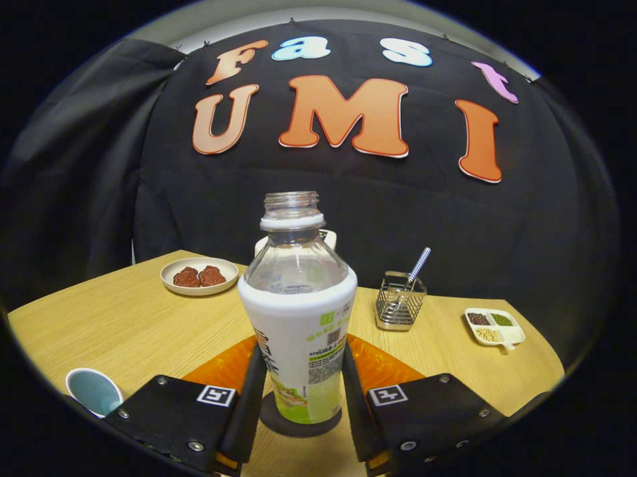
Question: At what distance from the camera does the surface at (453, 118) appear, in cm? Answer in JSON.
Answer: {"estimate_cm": 38}

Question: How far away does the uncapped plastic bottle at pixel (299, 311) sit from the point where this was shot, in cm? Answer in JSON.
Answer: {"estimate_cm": 8}

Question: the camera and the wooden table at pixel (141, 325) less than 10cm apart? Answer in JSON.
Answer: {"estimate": false}

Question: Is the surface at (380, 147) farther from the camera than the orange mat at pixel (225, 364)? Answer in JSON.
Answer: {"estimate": true}

